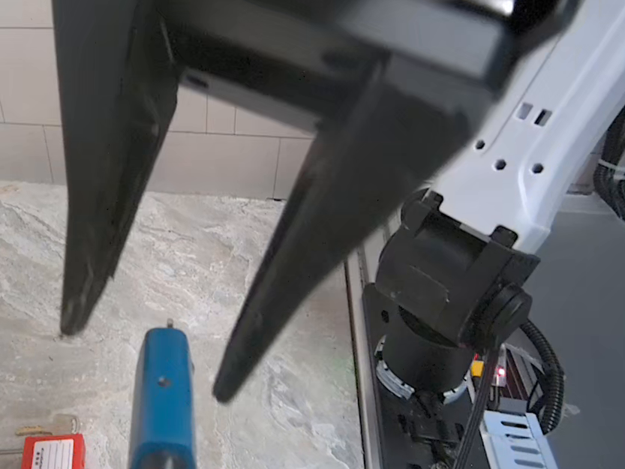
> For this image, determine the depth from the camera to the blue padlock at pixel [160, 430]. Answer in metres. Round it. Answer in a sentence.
The blue padlock at pixel [160, 430] has a depth from the camera of 0.09m.
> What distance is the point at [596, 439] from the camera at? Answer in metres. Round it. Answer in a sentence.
In camera coordinates, the point at [596, 439] has a depth of 0.46m.
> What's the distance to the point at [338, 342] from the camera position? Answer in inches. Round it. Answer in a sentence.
The camera is separated from the point at [338, 342] by 20in.
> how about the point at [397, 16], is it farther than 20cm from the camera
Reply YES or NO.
NO
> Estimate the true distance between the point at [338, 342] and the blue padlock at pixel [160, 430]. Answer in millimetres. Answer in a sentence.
Going straight from the point at [338, 342] to the blue padlock at pixel [160, 430] covers 420mm.
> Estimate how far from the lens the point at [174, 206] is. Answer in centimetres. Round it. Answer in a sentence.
Looking through the camera, the point at [174, 206] is about 63cm away.
